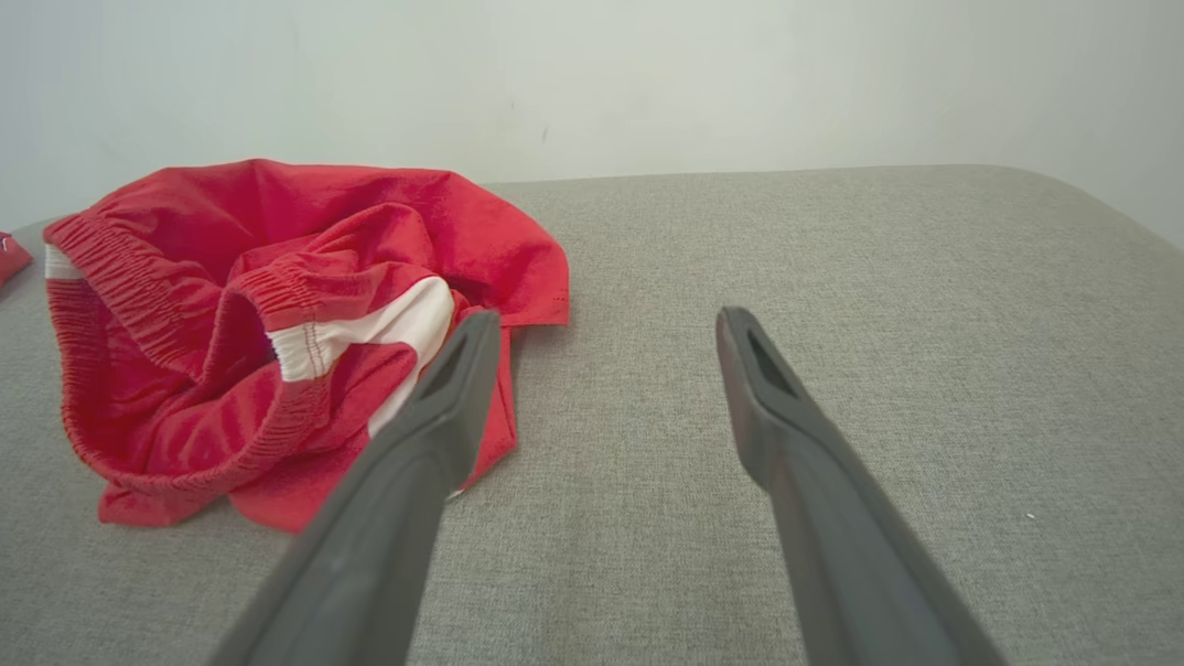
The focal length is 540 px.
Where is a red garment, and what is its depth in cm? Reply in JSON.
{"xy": [266, 283], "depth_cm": 18.4}
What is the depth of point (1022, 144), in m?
0.605
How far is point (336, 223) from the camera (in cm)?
28.1
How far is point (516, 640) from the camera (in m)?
0.173
